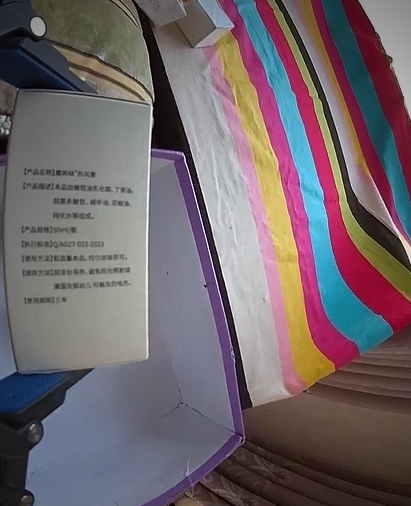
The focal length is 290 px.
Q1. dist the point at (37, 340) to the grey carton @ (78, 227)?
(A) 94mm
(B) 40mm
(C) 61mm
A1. (B) 40mm

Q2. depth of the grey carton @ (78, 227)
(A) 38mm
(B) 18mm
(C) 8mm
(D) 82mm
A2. (D) 82mm

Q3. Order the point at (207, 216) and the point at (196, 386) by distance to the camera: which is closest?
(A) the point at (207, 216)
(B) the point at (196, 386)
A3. (A) the point at (207, 216)

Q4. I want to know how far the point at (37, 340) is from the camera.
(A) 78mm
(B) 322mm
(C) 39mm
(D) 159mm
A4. (A) 78mm

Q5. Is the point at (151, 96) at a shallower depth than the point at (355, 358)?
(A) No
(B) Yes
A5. (B) Yes

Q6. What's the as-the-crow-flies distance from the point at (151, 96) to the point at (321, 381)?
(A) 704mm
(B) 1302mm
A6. (A) 704mm

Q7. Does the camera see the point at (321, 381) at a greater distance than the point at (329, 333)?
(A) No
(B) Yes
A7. (B) Yes

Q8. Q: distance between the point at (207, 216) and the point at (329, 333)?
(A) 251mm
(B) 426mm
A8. (A) 251mm

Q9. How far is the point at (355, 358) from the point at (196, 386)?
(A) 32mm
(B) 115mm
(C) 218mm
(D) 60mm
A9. (C) 218mm

